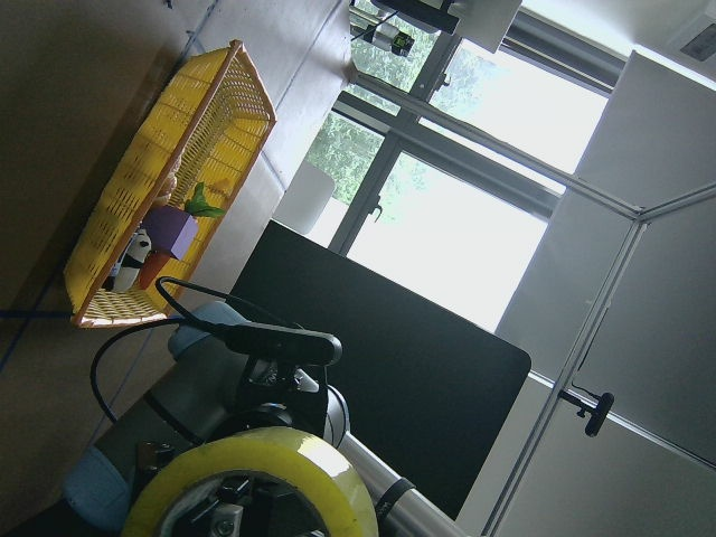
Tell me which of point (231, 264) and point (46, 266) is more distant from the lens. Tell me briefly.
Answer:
I think point (231, 264).
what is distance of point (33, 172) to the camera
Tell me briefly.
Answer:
0.512 meters from the camera.
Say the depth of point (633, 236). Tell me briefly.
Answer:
Roughly 1.435 meters from the viewpoint.
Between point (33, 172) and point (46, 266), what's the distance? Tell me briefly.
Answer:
I get 0.140 meters.
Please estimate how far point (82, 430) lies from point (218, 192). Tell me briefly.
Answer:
The distance is about 0.499 meters.
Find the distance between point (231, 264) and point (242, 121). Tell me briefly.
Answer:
My estimate is 0.524 meters.
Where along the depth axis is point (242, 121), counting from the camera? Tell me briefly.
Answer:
0.882 meters or so.
